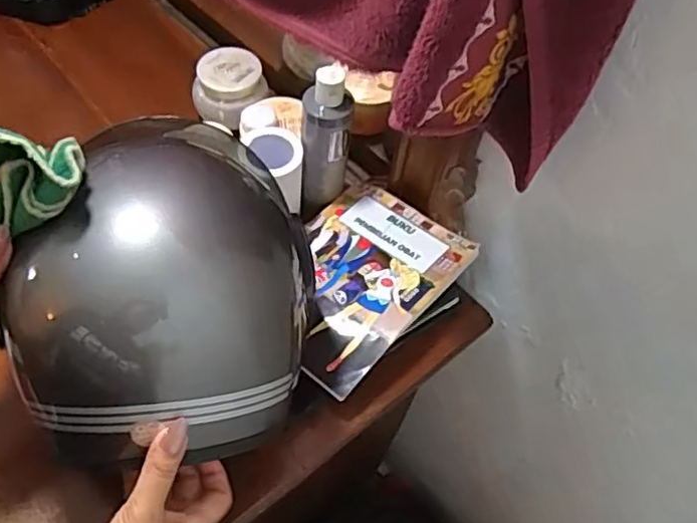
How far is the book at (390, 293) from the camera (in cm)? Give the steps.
Edge pixels: (450, 229), (307, 375)
Actual size ≈ 20.4 cm
Apparent size = √((450 - 307)² + (375 - 229)²) = 204 px
Focal length ≈ 630 px
Depth = focal length · actual size / apparent size = 630 · 20.4 / 204 = 63.0 cm
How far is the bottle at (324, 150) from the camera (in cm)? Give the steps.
Edge pixels: (325, 65), (325, 208)
Actual size ≈ 14.4 cm
Apparent size = 208 - 65 = 143 px
Depth = focal length · actual size / apparent size = 630 · 14.4 / 143 = 63.4 cm
